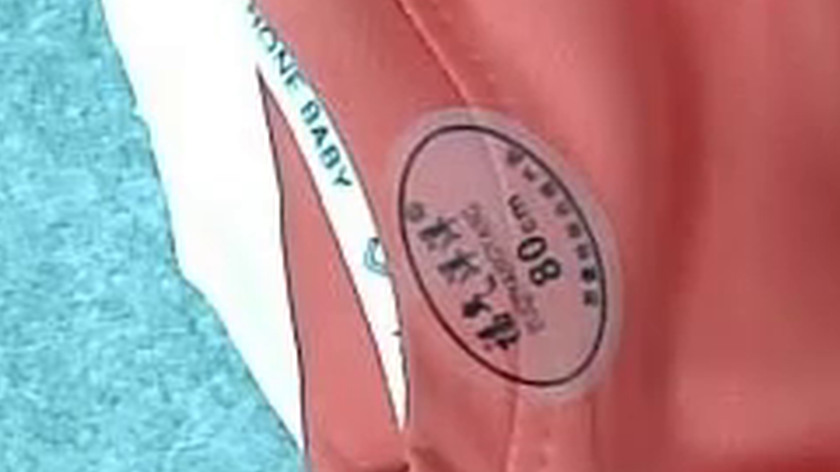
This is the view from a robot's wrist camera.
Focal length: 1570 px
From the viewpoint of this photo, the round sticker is 19 cm away.
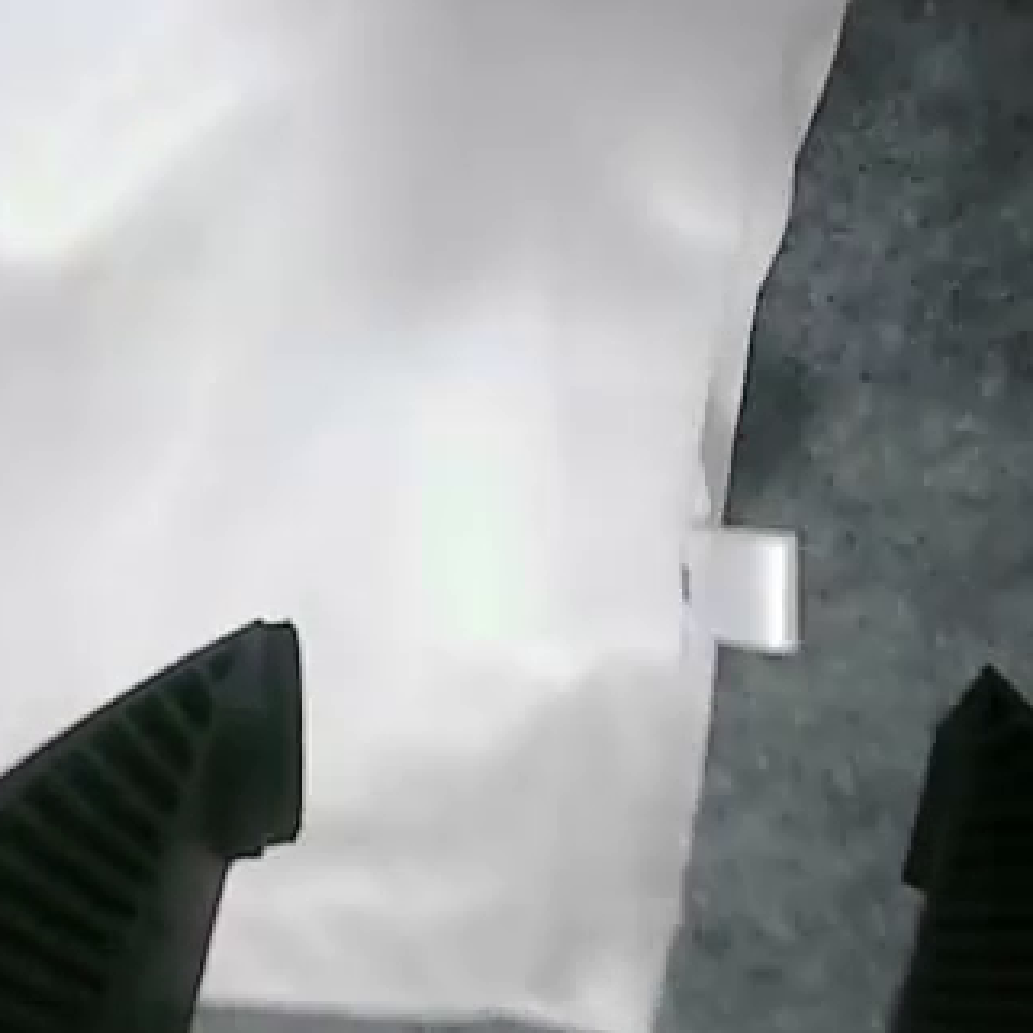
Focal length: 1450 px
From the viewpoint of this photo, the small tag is 19 cm away.
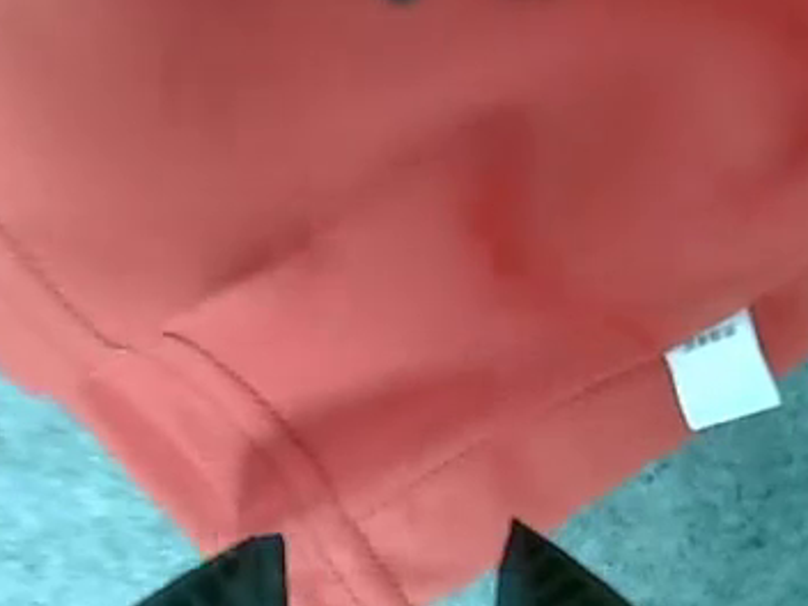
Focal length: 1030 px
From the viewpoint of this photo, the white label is 18 cm away.
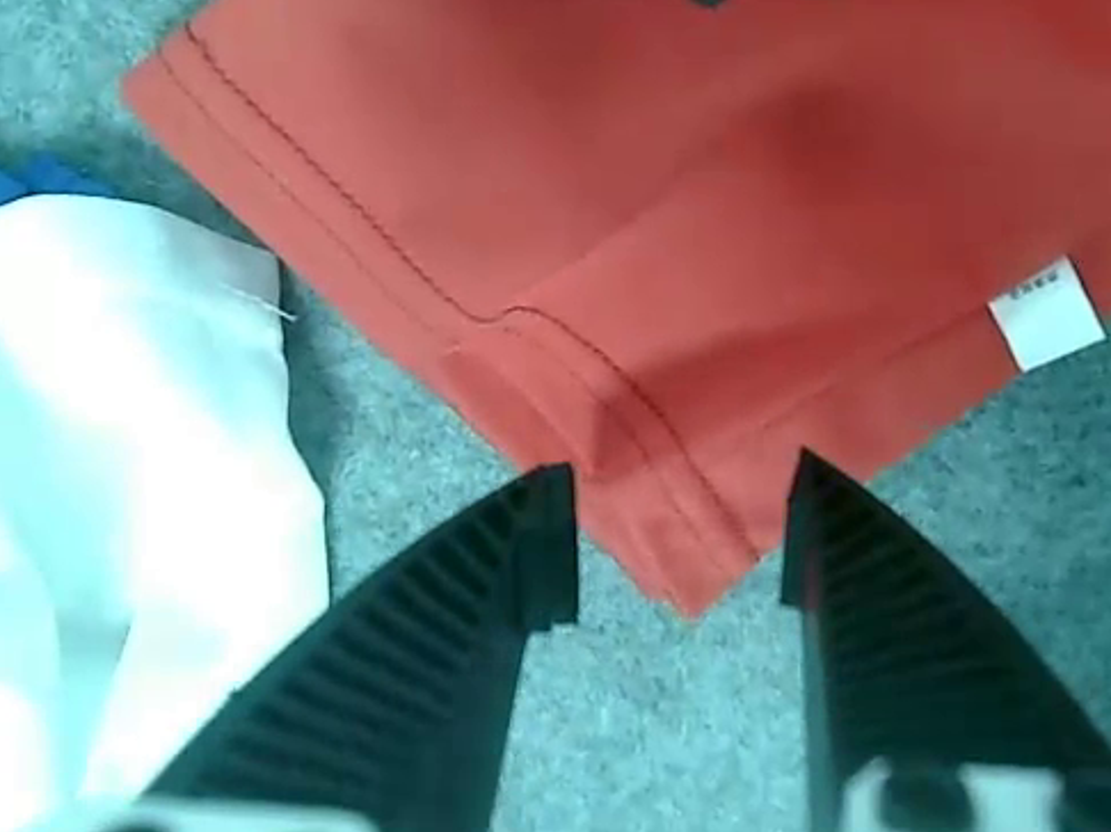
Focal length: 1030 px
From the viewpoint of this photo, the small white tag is 19 cm away.
